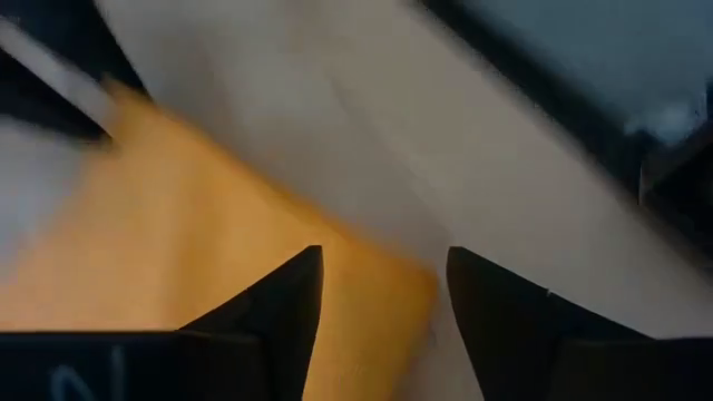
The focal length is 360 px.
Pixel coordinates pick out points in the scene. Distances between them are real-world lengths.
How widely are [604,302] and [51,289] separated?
24.0 cm

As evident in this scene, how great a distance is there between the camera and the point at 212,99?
0.658ft

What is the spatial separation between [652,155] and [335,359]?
0.127 metres

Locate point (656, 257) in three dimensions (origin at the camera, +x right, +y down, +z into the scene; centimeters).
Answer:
(9.6, 1.7, 11.6)

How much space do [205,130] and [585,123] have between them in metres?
0.178

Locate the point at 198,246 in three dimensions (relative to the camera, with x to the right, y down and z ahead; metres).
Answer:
(-0.073, 0.019, 0.164)

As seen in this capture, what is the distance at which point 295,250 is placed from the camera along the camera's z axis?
0.493 feet

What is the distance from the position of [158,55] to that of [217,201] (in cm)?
12.8

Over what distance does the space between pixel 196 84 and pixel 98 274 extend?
115 mm

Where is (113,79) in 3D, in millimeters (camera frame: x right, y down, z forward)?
(-128, -65, 185)

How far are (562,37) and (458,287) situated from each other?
123mm

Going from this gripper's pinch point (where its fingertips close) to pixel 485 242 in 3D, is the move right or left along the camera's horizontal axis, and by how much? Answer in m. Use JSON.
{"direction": "right", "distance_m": 0.036}

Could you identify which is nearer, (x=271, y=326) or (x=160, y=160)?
(x=271, y=326)

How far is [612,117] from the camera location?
0.436 ft

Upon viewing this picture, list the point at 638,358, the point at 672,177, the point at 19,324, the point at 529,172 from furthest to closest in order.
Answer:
1. the point at 19,324
2. the point at 529,172
3. the point at 672,177
4. the point at 638,358

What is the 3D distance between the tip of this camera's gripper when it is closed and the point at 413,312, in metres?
0.029

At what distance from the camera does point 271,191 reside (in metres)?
0.164

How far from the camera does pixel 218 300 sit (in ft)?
0.497

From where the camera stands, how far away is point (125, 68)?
0.617 feet

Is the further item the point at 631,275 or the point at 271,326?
the point at 631,275

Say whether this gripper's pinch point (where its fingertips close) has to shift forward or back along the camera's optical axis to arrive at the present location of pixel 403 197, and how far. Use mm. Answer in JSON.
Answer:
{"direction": "forward", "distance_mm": 37}

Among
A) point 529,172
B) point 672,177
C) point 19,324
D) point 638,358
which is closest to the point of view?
point 638,358

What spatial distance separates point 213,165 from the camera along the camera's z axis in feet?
0.582

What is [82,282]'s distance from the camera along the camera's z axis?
17.4cm

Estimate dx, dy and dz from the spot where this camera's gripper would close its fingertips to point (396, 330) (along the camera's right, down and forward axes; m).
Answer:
(0.003, 0.026, 0.019)

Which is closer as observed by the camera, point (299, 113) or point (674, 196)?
point (674, 196)

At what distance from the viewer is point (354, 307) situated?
0.445 feet
